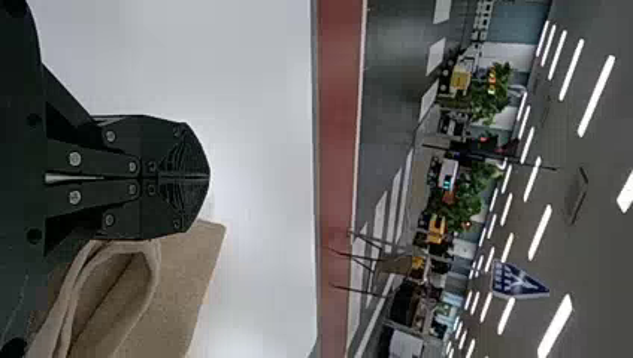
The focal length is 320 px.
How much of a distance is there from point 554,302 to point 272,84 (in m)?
6.163

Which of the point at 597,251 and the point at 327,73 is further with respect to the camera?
the point at 597,251

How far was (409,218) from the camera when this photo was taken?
304.21 inches

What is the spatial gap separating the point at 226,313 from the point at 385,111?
410.4 cm

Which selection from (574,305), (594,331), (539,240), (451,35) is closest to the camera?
(594,331)

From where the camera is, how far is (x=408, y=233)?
808.4 centimetres

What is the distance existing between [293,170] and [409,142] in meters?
5.839

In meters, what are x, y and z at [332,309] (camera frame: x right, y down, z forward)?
(0.195, 1.654, 4.042)

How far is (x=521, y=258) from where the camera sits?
720.7 cm

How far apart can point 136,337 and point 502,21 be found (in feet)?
43.072

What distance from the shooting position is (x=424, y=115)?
7000 millimetres

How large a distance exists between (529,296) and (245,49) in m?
3.463

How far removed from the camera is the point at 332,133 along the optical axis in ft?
9.526

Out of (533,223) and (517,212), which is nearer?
(533,223)

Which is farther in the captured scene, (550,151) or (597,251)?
(550,151)

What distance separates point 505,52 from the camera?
33.712 feet

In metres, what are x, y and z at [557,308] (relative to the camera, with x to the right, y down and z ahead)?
(3.591, 1.946, 4.768)

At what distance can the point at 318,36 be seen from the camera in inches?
90.61

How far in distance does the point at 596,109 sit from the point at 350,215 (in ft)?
14.760

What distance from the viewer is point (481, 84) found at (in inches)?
345.17

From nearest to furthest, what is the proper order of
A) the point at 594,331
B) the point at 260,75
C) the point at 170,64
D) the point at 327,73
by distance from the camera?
1. the point at 170,64
2. the point at 260,75
3. the point at 327,73
4. the point at 594,331

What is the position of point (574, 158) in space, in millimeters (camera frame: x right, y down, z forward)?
(4467, -328, 5553)

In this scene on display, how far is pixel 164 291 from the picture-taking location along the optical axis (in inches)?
12.98
